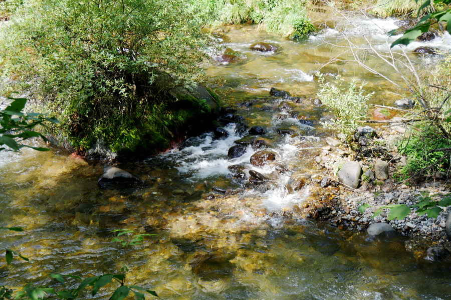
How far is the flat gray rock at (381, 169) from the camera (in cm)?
593.4
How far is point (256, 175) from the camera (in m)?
6.432
